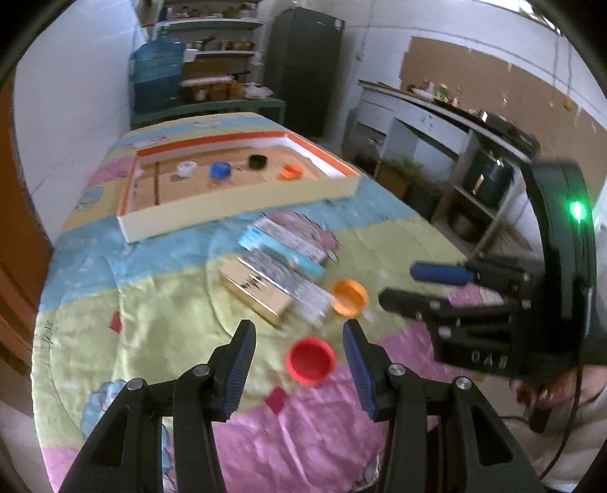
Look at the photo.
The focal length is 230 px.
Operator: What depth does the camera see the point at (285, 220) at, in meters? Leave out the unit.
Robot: 0.244
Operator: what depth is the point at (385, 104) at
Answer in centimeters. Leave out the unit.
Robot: 113.7
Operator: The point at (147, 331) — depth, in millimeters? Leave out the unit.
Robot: 136
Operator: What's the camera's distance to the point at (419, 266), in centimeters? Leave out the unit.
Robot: 18.9
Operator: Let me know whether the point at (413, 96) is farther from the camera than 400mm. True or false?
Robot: true
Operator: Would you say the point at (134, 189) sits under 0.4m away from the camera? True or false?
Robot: true
